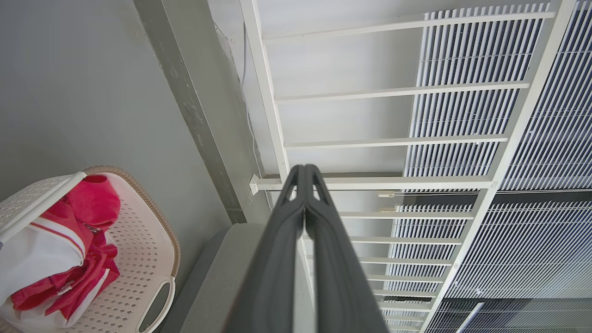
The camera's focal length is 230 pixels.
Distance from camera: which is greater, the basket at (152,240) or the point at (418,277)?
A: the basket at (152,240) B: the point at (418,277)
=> B
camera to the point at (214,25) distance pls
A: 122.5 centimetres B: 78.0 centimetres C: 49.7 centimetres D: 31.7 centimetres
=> B
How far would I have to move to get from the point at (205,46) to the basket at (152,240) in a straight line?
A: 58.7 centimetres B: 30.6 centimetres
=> A
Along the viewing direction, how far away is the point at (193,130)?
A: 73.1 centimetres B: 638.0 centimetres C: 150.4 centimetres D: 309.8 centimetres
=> A
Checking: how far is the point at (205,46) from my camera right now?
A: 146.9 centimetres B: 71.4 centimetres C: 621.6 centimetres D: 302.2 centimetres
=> B
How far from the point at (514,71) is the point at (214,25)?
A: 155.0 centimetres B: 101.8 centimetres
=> B
